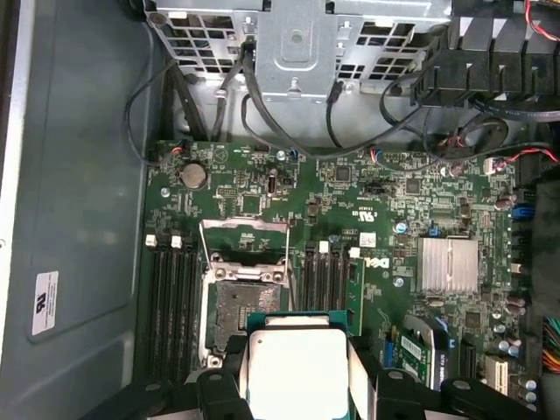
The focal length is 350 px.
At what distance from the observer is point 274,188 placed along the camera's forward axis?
0.275 m

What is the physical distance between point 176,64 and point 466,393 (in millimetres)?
296

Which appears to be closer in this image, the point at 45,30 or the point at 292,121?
the point at 45,30

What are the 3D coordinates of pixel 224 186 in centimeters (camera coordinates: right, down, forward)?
(-4.4, -2.2, 28.9)

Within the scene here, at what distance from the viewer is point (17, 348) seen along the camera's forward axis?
6.26 inches

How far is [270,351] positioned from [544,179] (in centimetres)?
24.3

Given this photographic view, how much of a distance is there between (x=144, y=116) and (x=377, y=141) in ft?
0.622

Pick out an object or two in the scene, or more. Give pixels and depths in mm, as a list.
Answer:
- cpu cover [243,224]: 286 mm

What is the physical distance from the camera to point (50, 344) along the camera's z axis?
182 mm

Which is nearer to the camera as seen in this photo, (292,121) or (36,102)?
(36,102)

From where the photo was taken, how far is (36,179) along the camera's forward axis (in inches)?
6.37

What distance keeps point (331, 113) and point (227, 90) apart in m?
0.094

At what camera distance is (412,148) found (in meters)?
0.301

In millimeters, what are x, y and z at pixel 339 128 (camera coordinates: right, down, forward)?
(54, -75, 302)

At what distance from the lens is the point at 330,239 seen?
27.9 cm

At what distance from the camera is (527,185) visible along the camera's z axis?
0.273m

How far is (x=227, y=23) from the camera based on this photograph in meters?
0.229

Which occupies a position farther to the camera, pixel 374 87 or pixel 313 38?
pixel 374 87
